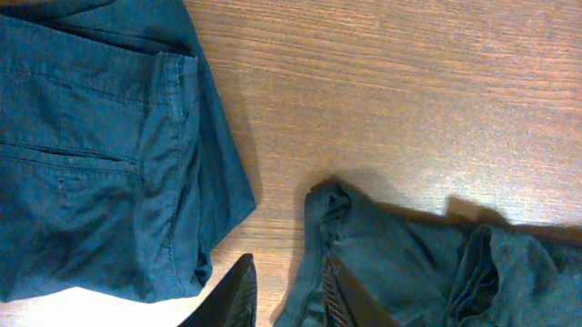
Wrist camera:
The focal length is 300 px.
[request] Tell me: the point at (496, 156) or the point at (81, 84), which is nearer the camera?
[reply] The point at (81, 84)
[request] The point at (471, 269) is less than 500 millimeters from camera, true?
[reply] Yes
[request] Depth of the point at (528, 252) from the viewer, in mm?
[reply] 295 millimeters
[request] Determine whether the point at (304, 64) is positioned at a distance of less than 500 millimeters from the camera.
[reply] Yes
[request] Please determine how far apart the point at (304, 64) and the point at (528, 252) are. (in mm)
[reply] 291 millimeters
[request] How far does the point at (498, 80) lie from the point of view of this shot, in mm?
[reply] 275 millimeters
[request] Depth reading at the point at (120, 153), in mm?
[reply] 259 millimeters
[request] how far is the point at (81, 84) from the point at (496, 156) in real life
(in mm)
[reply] 382 millimeters
